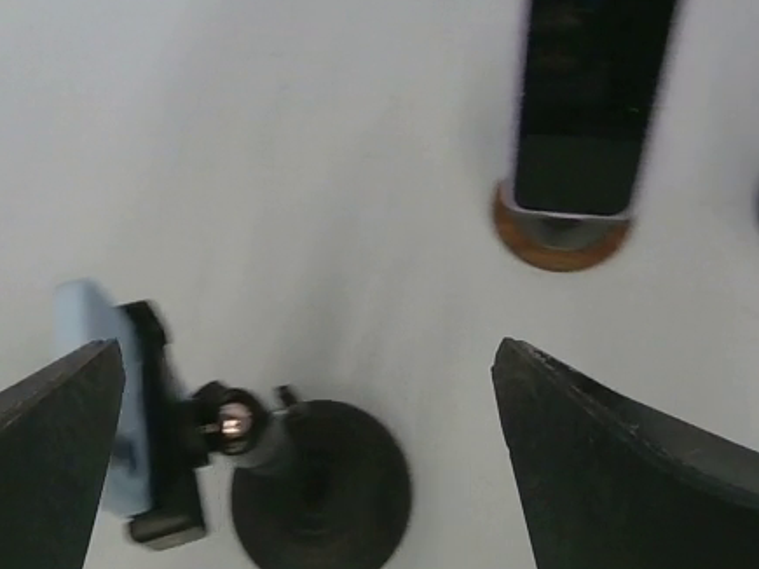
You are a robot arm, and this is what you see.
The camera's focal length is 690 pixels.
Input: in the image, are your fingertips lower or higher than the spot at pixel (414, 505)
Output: higher
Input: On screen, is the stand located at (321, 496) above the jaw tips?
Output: no
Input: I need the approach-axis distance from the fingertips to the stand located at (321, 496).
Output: 74 millimeters
